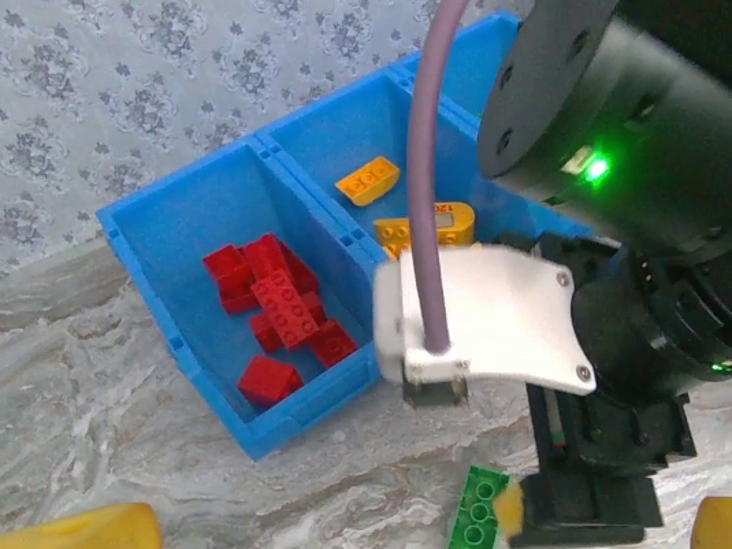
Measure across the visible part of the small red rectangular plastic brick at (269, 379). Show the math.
Real size ≈ 4.4 cm
Edges: (248, 400), (285, 364)
Apparent size = √((285 − 248)² + (400 − 364)²) = 52 px
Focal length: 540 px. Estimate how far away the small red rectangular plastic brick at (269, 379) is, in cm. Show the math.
Depth = focal length × real size / apparent size = 540 × 4.4 / 52 = 45.7 cm
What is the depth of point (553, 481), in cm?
19.6
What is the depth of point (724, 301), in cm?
15.8
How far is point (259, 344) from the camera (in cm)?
49.2
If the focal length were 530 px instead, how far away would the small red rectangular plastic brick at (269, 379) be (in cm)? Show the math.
Depth = focal length × real size / apparent size = 530 × 4.4 / 52 = 44.8 cm
